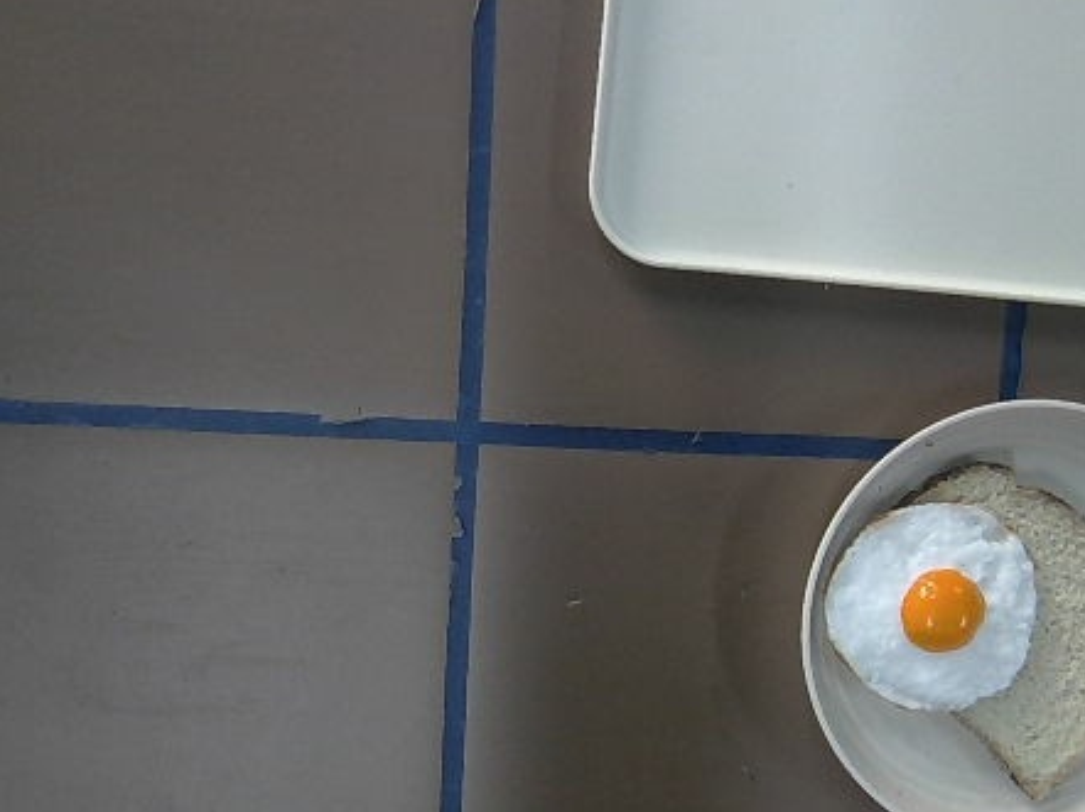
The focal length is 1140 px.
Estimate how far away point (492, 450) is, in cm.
50.2
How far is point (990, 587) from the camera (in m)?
0.488
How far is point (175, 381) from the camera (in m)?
0.494
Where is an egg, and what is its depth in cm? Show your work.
Position in the image: (929, 604)
Opposite edges: (826, 607), (1034, 607)
Span in the image = 1034 - 826 = 208 px
Real span ≈ 9.1 cm
Depth = focal length * real span / span in the image = 1140 * 9.1 / 208 = 49.9 cm
